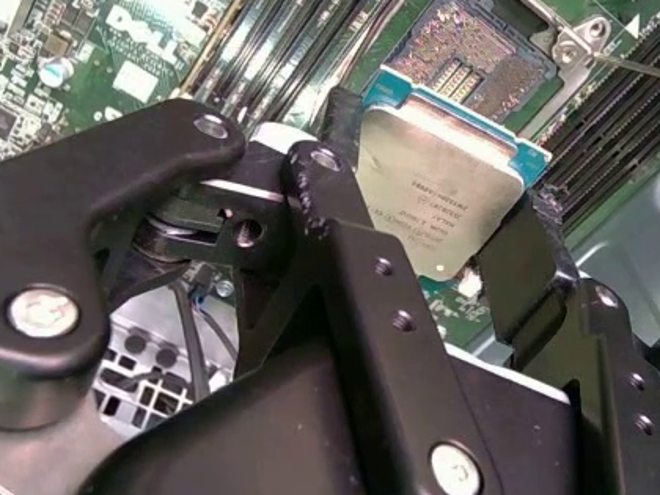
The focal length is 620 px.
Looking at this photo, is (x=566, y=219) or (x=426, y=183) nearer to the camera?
(x=426, y=183)

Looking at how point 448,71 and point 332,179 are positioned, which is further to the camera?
point 448,71

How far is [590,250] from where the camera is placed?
25.6 cm

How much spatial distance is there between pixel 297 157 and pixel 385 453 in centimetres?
6.0

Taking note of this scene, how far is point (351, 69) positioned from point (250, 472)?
0.598 ft

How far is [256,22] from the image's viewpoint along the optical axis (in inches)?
8.43

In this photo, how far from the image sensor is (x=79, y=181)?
8.0 centimetres

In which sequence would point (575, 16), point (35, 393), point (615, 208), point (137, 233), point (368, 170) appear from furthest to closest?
point (615, 208)
point (575, 16)
point (368, 170)
point (137, 233)
point (35, 393)

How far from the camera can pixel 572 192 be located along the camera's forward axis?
0.244 m

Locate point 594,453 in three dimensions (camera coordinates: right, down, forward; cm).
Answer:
(3.4, 2.7, 7.9)

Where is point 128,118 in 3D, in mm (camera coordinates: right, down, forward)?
(-30, -19, 95)

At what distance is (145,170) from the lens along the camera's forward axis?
88 mm

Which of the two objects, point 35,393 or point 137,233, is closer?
point 35,393

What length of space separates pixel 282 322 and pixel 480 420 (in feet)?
0.110

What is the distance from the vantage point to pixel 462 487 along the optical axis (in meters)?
0.061

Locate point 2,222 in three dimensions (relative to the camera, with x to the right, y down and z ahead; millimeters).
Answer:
(-35, -3, 70)

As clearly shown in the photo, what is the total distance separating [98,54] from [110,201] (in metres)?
0.170

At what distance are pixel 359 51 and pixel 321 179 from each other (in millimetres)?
128

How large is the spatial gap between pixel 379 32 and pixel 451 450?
17.7 centimetres

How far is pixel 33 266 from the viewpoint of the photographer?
0.067m

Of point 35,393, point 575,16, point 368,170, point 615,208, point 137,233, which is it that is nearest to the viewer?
point 35,393

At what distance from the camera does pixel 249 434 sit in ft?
0.212

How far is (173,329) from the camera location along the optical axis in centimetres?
32.5
